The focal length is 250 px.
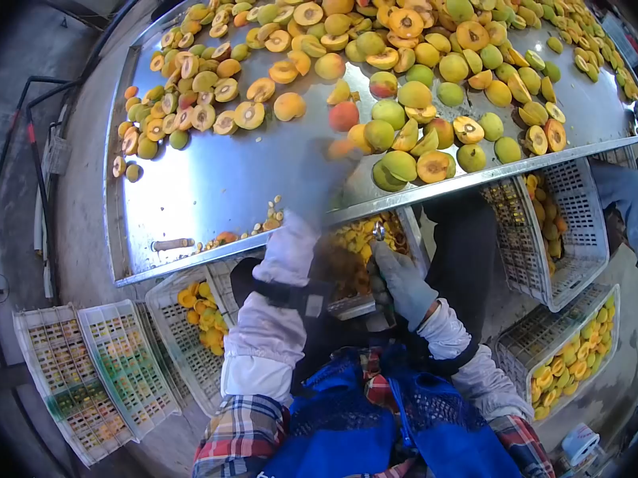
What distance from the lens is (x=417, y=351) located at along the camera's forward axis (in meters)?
0.382

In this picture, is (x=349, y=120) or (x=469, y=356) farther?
(x=349, y=120)

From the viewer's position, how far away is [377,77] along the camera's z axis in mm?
377

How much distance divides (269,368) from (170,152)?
1.883 ft

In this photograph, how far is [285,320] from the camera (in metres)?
0.306

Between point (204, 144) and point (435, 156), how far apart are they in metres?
0.486

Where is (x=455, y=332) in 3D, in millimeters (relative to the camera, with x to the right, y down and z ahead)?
(195, 136, 293)

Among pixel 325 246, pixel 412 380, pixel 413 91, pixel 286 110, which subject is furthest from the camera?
pixel 325 246

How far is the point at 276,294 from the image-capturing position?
31.3 cm

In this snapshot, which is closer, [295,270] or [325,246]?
[295,270]

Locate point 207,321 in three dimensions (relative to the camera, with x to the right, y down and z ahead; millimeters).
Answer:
(-422, 315, 821)

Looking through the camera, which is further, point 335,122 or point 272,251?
point 335,122

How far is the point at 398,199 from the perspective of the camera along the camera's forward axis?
35.8 cm

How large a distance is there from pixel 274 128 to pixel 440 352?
49.9cm

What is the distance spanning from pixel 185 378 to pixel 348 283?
657 millimetres

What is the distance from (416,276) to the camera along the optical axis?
1.093 ft

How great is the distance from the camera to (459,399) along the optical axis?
22.6cm

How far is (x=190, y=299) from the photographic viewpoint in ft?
2.774

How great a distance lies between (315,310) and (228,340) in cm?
12.5

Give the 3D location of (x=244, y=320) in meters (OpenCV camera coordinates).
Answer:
(-0.099, 0.108, 0.301)

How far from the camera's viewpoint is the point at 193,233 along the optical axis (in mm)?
504

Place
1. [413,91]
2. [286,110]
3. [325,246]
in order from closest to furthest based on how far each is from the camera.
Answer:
[413,91] < [286,110] < [325,246]

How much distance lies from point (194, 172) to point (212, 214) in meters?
0.124
